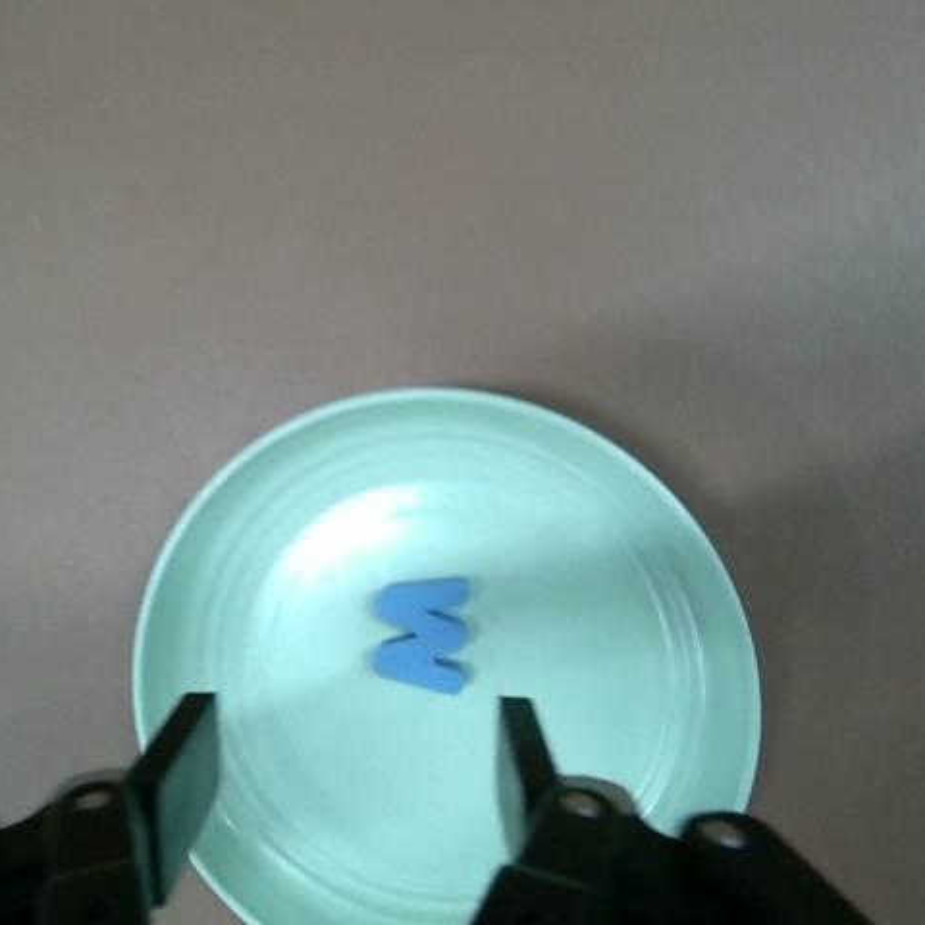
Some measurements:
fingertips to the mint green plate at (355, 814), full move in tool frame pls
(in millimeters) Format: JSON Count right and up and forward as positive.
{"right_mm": -7, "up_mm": -68, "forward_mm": 93}

